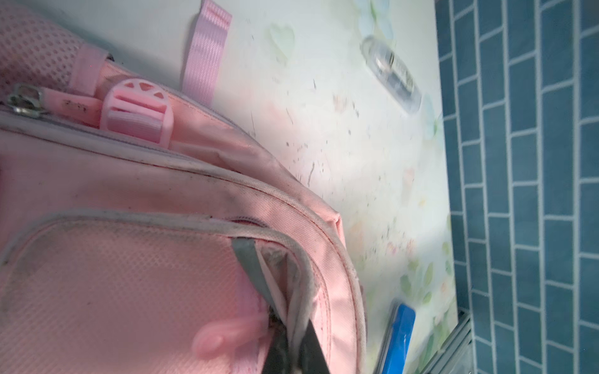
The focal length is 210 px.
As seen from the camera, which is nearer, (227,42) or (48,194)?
(48,194)

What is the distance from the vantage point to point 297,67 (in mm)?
269

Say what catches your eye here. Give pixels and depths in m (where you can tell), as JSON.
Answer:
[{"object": "small clear packet", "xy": [391, 73]}, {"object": "flat blue case", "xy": [399, 336], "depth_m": 0.342}]

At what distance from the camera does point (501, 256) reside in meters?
0.486

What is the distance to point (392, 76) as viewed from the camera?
14.04 inches

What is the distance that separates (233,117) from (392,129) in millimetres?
278

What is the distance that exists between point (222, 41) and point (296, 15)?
0.107m

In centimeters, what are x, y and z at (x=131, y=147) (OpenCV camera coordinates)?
(-10.2, -2.2, 12.7)

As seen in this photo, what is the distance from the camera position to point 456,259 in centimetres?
55.9

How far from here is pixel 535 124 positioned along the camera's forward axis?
42.8 centimetres

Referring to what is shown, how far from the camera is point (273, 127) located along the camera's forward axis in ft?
0.807

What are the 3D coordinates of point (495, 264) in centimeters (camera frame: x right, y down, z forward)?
(45.5, 17.0, 49.7)

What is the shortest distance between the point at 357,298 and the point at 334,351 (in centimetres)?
3.3

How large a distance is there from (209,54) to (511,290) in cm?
71.0

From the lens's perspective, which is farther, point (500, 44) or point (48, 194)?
point (500, 44)

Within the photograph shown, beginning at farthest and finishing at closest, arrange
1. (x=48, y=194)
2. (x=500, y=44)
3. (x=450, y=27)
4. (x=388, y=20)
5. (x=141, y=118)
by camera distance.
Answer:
(x=450, y=27)
(x=500, y=44)
(x=388, y=20)
(x=141, y=118)
(x=48, y=194)

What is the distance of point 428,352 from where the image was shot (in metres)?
0.431

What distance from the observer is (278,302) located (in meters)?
0.087
